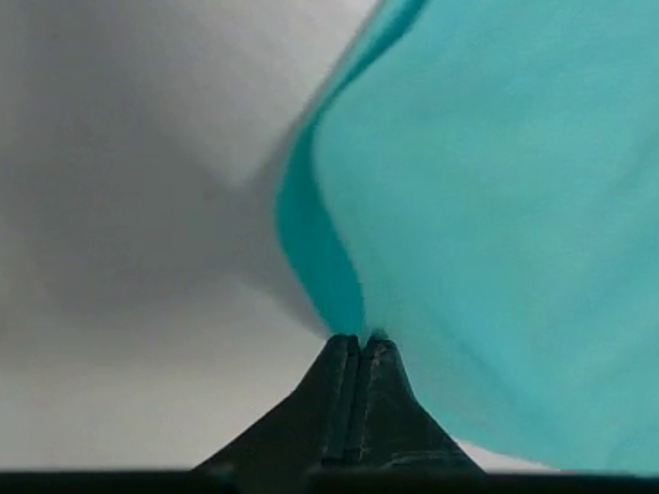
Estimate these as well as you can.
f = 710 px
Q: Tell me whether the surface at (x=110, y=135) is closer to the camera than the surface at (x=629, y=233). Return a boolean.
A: True
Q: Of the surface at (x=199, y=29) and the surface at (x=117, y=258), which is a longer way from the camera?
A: surface at (x=117, y=258)
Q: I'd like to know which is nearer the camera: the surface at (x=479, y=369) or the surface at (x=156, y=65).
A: surface at (x=156, y=65)
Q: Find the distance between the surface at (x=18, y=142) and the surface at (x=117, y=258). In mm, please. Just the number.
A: 36
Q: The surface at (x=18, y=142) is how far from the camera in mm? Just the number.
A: 158
